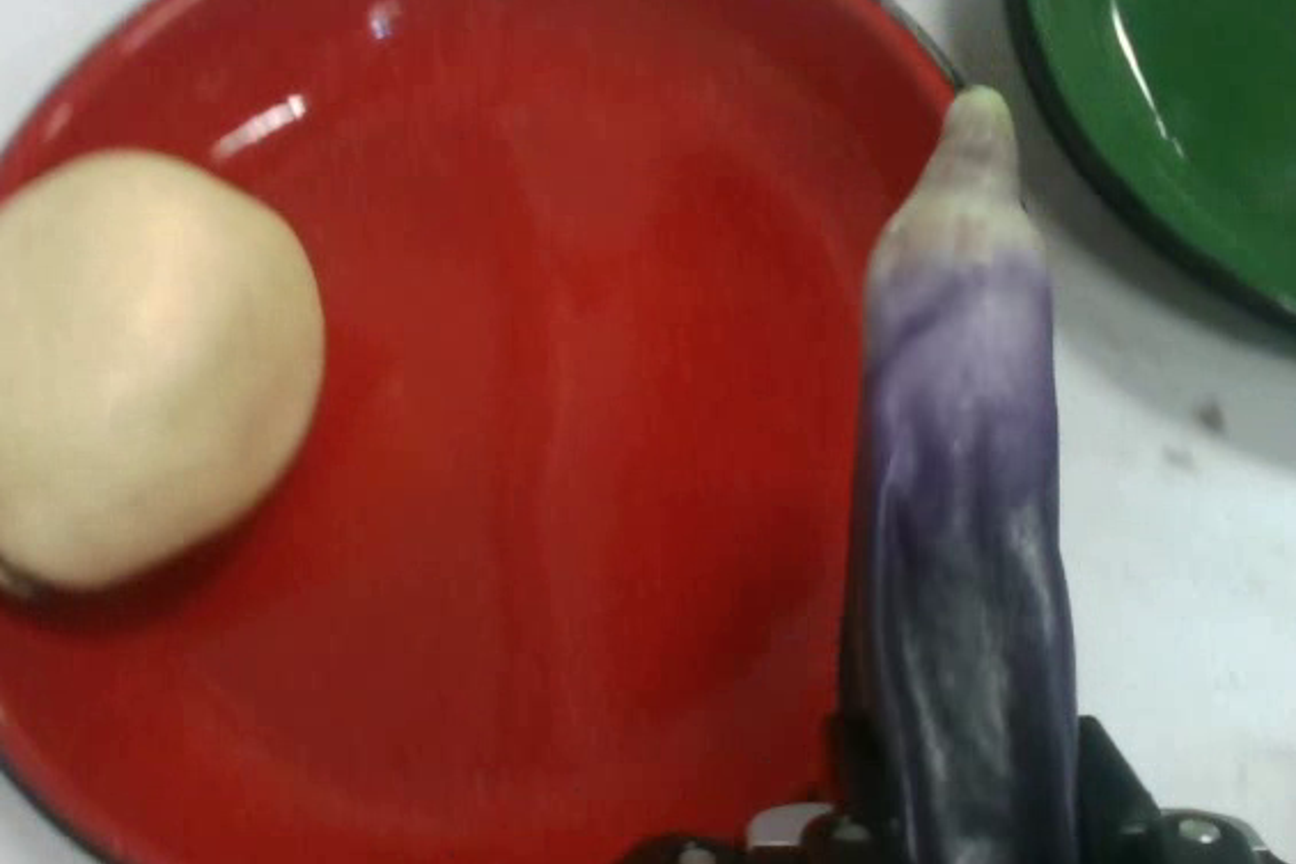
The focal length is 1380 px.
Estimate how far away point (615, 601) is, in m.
0.30
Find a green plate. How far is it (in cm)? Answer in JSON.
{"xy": [1276, 131], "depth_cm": 31.4}
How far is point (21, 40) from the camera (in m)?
0.35
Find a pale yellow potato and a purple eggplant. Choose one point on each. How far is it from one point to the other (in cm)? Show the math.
Pale yellow potato: pixel (161, 303), depth ≈ 28.5 cm
Purple eggplant: pixel (959, 658), depth ≈ 16.4 cm
Offset across the image ≈ 15.6 cm
Depth offset = 28.5 - 16.4 = 12.1 cm
Total distance = sqrt(offset across the image^2 + depth offset^2) = sqrt(15.6^2 + 12.1^2) = 19.7 cm
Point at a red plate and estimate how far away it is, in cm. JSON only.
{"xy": [517, 635], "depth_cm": 30.5}
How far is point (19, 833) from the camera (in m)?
0.31
